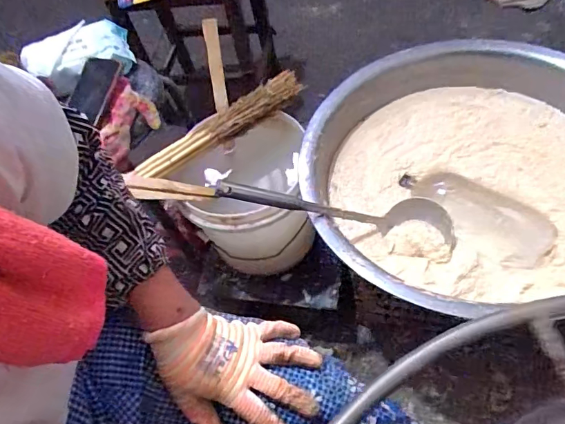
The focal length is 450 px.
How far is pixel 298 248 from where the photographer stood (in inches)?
33.05

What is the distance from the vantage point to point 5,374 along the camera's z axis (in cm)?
25.2

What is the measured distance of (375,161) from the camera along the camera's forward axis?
2.683 feet

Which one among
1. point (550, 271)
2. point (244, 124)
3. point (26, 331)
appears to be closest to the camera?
point (26, 331)

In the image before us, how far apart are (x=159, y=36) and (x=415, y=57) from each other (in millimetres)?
948

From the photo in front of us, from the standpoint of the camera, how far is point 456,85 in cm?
87.8

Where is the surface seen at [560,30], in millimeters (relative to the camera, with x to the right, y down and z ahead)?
(873, -569, 1424)

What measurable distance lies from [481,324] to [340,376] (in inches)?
6.01

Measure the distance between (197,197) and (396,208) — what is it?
0.330m

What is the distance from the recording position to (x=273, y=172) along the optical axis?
86.7 cm

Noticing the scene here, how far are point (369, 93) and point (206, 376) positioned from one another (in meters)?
0.626

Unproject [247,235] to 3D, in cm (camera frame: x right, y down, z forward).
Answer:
(-6.0, 4.1, 77.5)

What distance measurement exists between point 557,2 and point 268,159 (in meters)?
1.174

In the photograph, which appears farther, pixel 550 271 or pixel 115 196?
pixel 550 271

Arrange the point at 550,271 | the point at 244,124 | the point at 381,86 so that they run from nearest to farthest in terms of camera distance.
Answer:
the point at 550,271 < the point at 244,124 < the point at 381,86

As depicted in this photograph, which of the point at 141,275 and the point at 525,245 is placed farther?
the point at 525,245

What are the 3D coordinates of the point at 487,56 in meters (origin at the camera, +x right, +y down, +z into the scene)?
(0.376, -0.284, 0.830)

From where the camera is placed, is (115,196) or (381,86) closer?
(115,196)

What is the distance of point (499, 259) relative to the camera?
68.5 centimetres

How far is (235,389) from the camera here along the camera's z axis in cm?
43.5

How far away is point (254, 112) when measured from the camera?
31.18 inches

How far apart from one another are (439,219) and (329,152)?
0.253 m

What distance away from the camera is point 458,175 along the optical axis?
756mm
